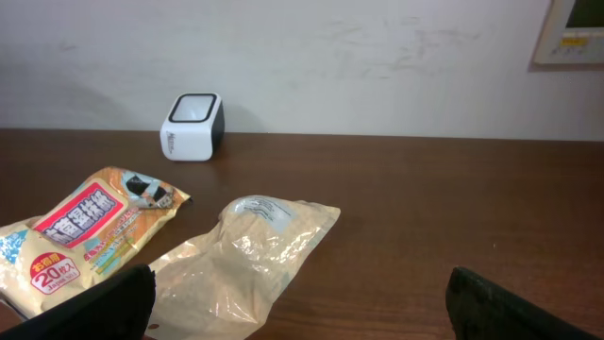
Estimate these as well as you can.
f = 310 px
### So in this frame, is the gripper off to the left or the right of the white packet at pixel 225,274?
right

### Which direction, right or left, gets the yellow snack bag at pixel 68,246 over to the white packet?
right

